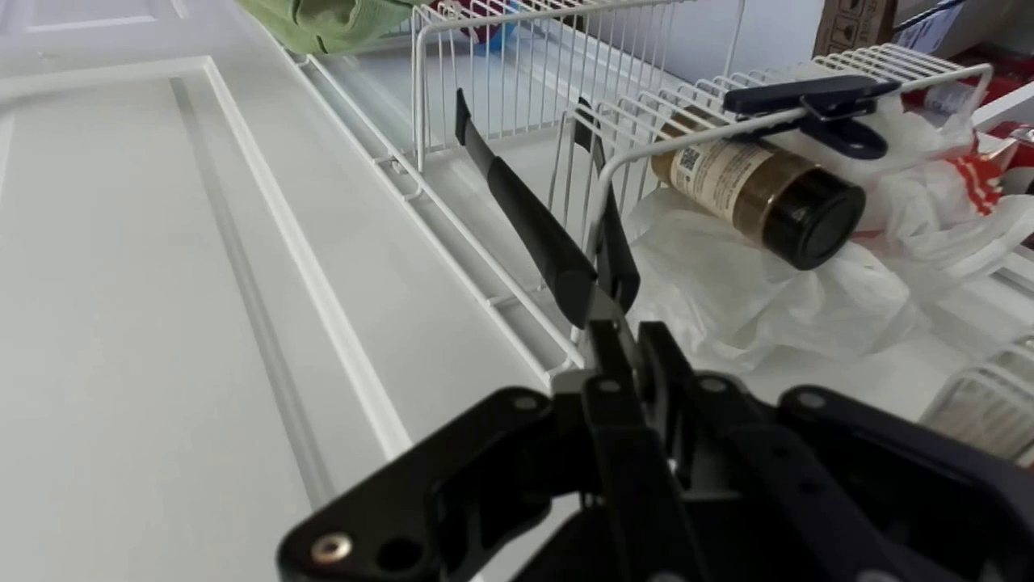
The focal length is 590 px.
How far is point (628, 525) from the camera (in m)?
0.079
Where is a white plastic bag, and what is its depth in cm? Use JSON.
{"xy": [767, 300], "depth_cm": 29.0}
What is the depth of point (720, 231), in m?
0.305
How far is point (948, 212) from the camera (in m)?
0.301
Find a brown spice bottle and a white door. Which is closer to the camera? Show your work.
Brown spice bottle: at (759, 190), depth ≈ 27.5 cm
White door: at (203, 284), depth ≈ 35.7 cm
Compare the depths: 27.5 < 35.7
Closer to the camera: brown spice bottle
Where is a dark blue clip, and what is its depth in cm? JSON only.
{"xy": [808, 106], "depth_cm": 27.1}
